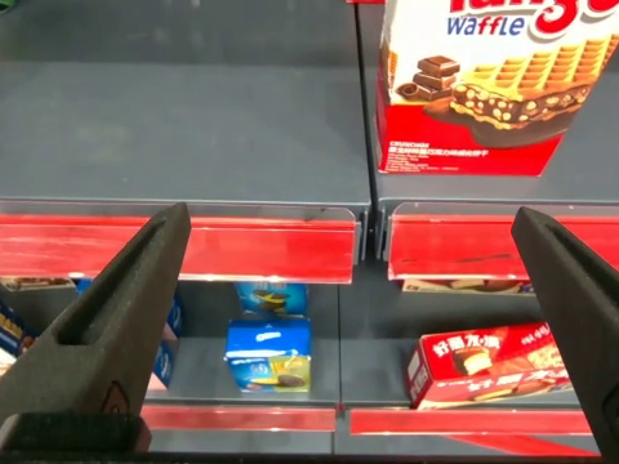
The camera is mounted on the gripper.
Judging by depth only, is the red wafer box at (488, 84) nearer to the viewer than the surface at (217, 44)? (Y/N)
Y

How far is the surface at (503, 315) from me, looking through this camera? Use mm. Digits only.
606

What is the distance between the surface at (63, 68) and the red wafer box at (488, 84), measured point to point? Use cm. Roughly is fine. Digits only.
29

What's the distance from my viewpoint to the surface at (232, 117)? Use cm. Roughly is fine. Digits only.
27

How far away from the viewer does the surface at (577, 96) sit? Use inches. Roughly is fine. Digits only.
8

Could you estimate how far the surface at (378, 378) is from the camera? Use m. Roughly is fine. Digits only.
0.56

